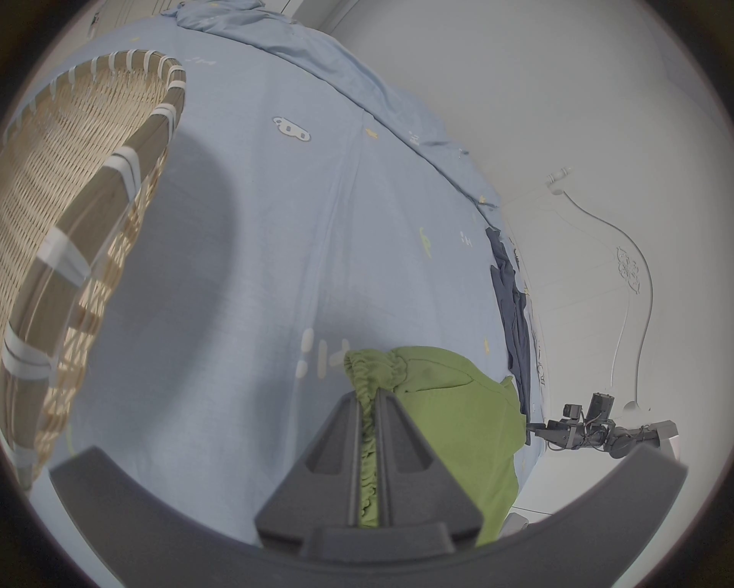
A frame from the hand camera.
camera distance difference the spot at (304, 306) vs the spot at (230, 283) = 0.028 m
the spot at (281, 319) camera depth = 0.124 m
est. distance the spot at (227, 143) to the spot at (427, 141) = 0.494 m
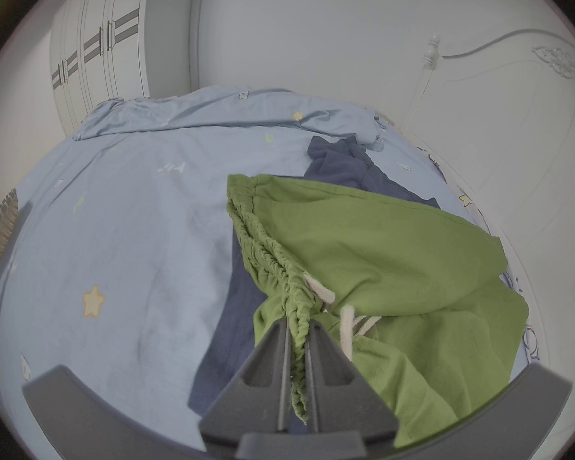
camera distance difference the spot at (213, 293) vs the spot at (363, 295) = 0.021 m
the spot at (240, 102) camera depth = 0.427 m
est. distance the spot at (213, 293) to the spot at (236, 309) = 0.028 m
